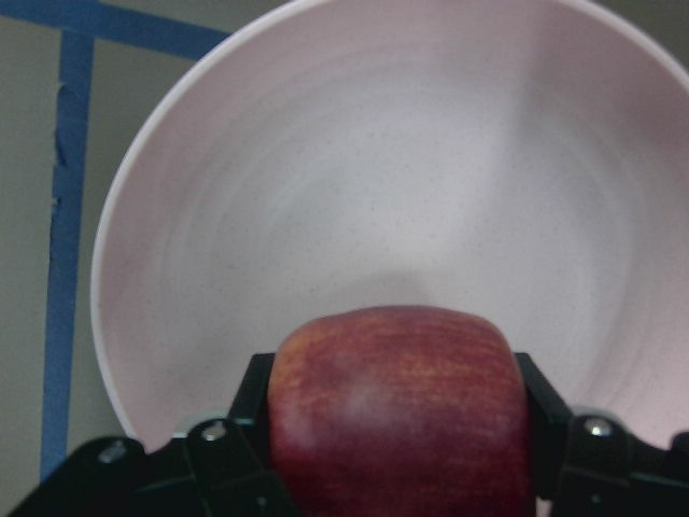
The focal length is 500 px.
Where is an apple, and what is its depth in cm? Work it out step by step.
Position in the image: (398, 415)
Edge pixels: (268, 411), (526, 411)
Size in the image = 526 - 268 = 258 px
True size ≈ 6.1 cm
Distance from the camera = focal length * true size / size in the image = 500 * 6.1 / 258 = 11.8 cm
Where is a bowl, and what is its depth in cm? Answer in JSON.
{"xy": [472, 156], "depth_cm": 15.9}
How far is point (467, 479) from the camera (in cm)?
11.0
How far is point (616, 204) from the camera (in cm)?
15.8
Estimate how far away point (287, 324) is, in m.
0.18
